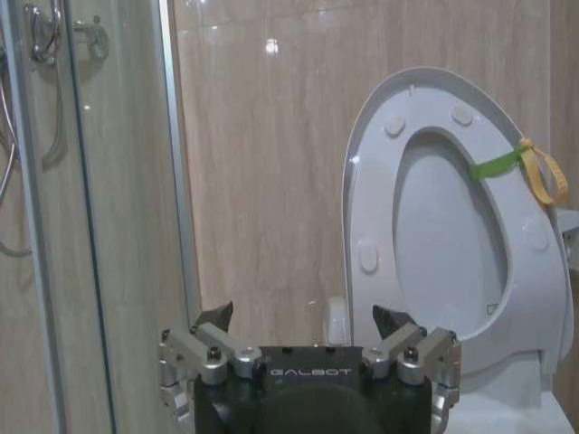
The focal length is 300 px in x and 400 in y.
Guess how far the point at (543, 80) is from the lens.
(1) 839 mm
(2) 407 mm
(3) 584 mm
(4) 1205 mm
1
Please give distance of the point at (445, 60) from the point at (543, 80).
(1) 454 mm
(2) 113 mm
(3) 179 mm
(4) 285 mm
4
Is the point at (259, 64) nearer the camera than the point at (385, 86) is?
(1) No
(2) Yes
1
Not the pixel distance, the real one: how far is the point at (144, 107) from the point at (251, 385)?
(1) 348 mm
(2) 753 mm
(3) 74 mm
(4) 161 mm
2
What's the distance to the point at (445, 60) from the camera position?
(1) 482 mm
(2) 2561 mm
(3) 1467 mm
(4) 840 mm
4
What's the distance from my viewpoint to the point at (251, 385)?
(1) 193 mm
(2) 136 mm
2
